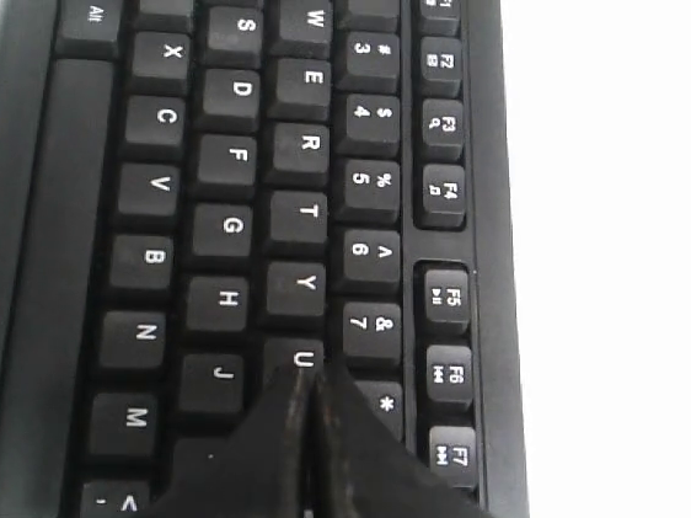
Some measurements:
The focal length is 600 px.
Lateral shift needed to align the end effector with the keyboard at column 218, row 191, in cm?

left: 2.3

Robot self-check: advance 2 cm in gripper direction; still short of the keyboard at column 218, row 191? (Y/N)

Y.

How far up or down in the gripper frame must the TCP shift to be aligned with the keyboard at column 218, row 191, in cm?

up: 3.8

